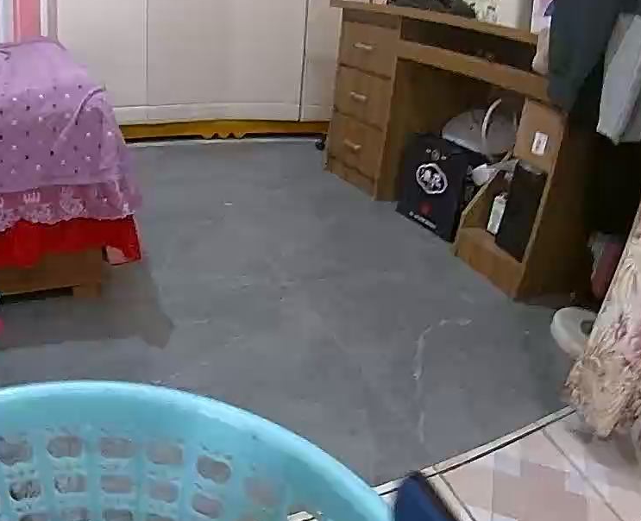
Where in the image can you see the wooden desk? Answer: (443, 105)
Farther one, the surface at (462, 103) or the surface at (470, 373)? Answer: the surface at (462, 103)
